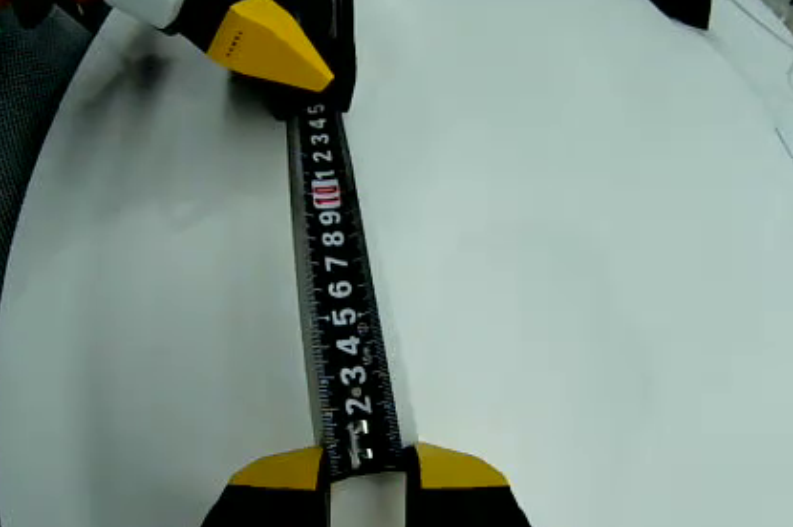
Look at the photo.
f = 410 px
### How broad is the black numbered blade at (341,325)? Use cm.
2.2 centimeters

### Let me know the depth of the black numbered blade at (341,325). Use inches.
4.6 inches

